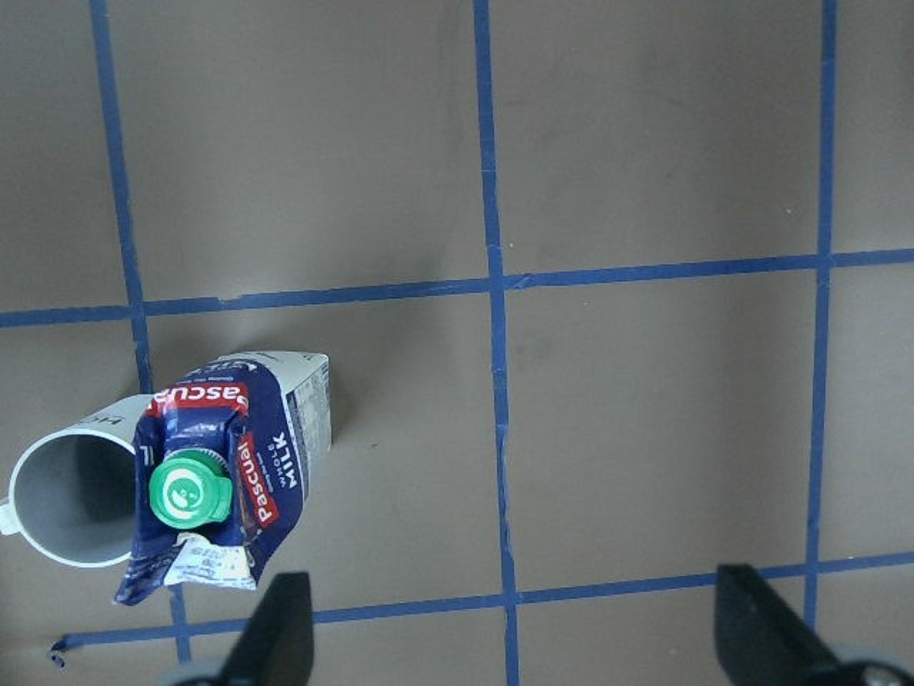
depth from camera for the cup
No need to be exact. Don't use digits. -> four hundred ten millimetres
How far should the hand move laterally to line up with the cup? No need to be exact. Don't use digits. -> two hundred fifty-three millimetres to the left
